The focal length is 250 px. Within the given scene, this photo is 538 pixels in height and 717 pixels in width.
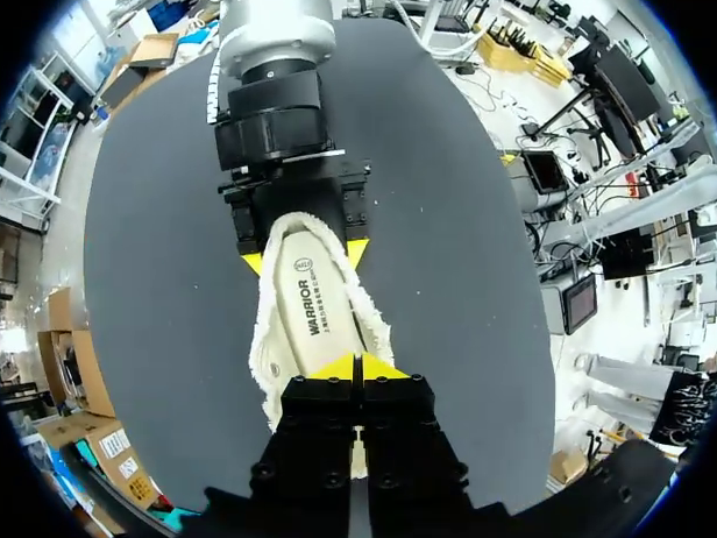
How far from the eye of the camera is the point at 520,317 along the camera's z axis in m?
0.256

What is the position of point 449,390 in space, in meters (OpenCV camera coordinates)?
(0.103, 0.138, 0.240)

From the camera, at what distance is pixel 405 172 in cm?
26.2

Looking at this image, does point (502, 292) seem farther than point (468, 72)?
No

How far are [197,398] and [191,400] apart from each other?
0.011 m

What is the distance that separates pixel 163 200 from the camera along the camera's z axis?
0.239 m

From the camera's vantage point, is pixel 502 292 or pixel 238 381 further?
pixel 502 292

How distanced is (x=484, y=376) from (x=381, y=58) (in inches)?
18.89

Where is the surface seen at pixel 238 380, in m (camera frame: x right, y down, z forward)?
(-0.130, 0.121, 0.225)

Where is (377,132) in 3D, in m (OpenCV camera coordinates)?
(0.023, -0.167, 0.267)

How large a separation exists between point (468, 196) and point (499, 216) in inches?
1.96

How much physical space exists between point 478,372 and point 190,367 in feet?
1.105

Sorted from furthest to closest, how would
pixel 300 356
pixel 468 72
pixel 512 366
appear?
1. pixel 468 72
2. pixel 512 366
3. pixel 300 356

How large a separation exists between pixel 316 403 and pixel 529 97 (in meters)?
2.325

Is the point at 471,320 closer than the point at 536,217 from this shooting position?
Yes

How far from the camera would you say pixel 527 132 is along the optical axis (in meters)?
1.171

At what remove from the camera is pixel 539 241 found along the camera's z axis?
0.918 metres

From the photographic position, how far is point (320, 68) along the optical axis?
0.276 meters

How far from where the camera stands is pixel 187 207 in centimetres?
24.1

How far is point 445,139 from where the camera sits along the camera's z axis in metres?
0.273

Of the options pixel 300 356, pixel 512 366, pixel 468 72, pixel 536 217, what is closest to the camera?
pixel 300 356

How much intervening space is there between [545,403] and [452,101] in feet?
1.549

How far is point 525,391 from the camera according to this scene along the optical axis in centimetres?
24.6
